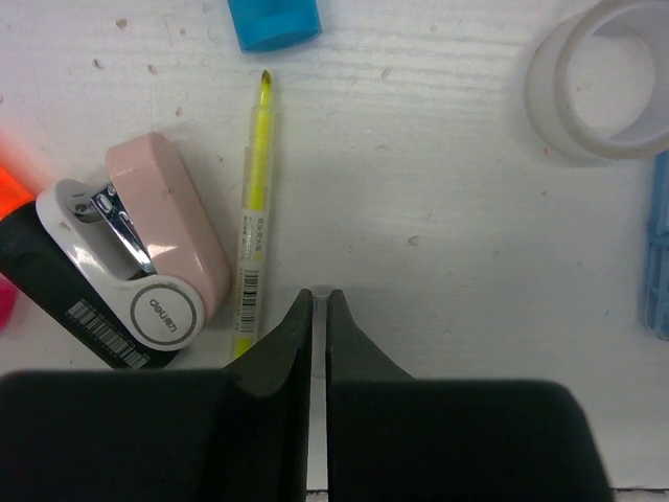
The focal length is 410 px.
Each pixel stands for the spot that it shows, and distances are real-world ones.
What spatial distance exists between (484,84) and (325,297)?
9.4cm

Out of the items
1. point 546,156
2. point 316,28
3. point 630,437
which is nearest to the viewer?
point 316,28

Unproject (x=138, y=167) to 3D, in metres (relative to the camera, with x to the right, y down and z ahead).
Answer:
(-0.061, -0.026, 0.121)

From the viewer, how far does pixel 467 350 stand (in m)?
0.163

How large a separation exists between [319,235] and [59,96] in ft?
0.331

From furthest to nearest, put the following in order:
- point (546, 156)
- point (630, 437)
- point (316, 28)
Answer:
point (630, 437) > point (546, 156) > point (316, 28)

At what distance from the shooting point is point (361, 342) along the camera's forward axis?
3.80 inches

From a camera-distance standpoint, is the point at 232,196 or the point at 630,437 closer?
the point at 232,196

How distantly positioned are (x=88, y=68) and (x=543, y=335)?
0.193m

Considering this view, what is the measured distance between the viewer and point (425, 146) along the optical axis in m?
0.143

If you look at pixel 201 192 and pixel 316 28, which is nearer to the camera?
pixel 316 28

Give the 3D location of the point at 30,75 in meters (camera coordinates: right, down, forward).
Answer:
(-0.105, -0.060, 0.136)

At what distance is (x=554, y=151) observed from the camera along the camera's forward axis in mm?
144

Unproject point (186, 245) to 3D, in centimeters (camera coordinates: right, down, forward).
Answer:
(-4.8, -0.3, 12.7)

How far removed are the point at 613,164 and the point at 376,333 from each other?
107 millimetres

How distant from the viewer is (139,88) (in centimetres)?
13.7

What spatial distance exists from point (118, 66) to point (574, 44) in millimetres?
145

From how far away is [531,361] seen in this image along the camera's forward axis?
0.540 feet

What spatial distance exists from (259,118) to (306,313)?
6.6 centimetres

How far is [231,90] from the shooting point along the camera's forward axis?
0.453 ft

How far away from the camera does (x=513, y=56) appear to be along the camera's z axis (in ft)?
0.448

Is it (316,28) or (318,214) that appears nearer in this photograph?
(316,28)

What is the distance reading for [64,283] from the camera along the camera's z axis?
5.45 inches
